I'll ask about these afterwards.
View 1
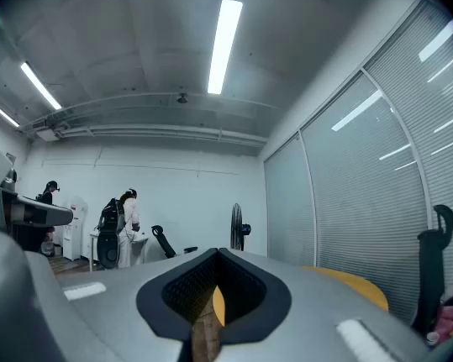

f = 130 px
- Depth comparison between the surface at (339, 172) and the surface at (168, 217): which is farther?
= surface at (168, 217)
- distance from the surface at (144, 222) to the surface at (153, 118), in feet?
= 7.1
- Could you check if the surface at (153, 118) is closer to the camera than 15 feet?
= Yes.
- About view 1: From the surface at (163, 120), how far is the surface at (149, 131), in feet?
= 1.8
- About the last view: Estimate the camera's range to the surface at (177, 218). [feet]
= 6.9
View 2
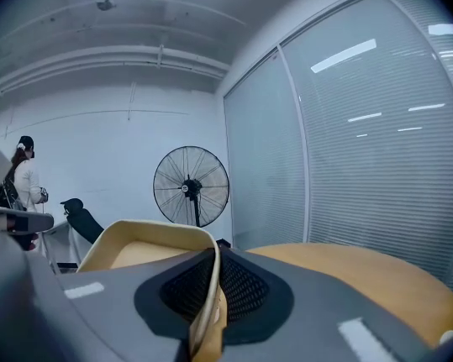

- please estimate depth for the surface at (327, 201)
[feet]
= 2.4
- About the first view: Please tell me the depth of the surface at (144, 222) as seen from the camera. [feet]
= 6.5
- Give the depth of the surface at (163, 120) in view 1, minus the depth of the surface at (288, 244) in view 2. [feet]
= 6.0
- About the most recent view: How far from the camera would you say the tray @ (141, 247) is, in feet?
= 0.4
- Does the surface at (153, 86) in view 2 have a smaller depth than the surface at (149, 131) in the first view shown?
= Yes.
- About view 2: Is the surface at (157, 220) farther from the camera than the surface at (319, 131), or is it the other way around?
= surface at (157, 220)
